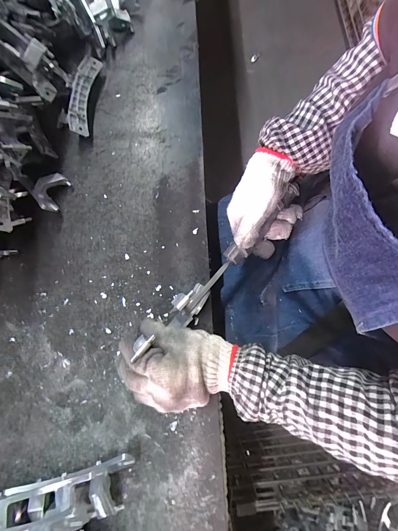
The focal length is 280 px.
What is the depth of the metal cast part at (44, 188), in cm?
43.4
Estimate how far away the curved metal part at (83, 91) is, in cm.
47.3
